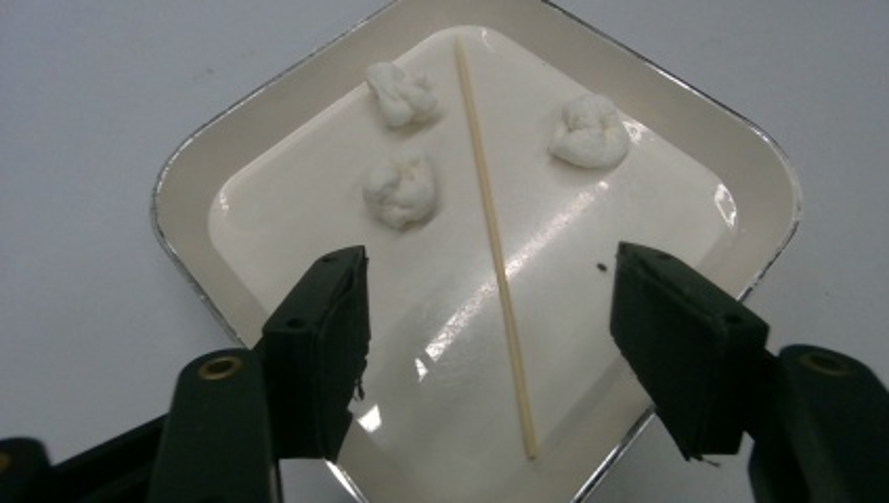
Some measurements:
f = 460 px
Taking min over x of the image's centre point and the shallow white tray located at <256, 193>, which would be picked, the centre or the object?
the object

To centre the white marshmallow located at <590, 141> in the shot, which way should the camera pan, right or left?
right

